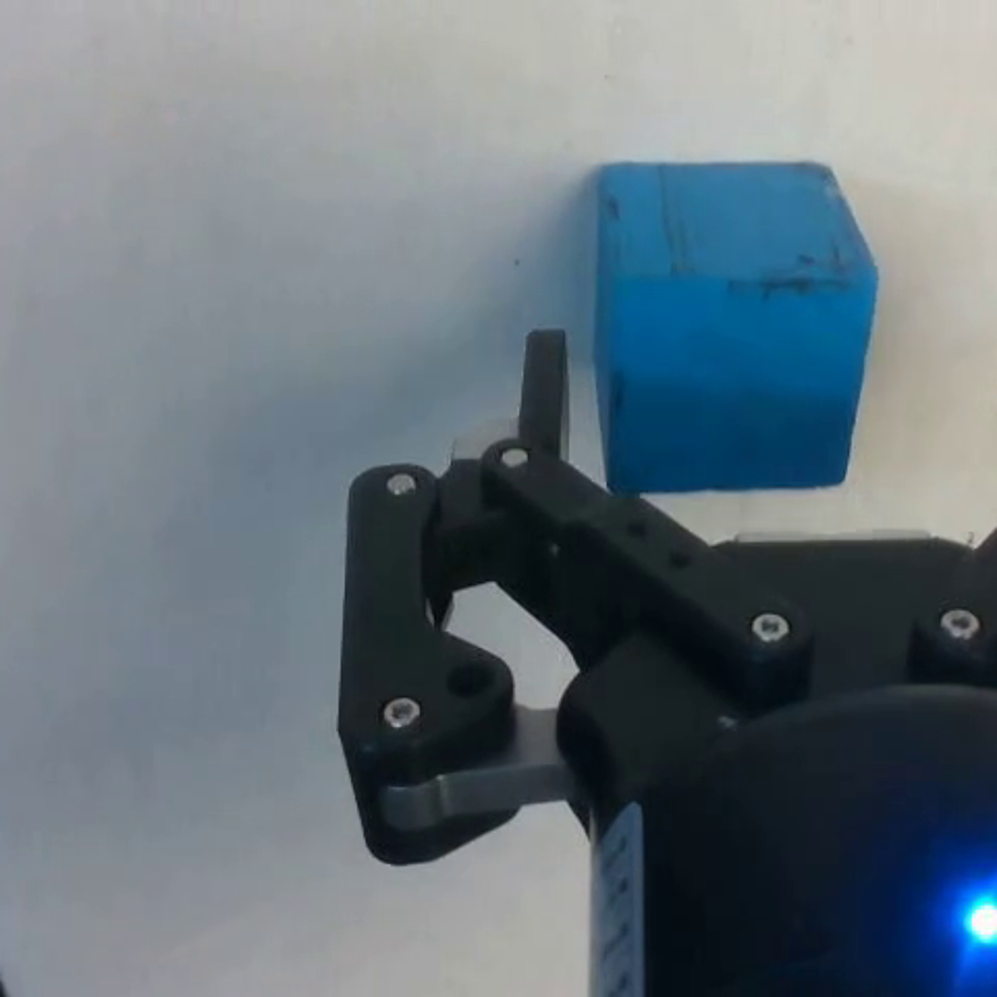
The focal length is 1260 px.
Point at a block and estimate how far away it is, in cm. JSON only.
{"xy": [732, 322], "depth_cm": 23.6}
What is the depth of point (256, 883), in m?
0.41
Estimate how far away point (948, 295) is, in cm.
29.6
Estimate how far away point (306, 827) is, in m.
0.40
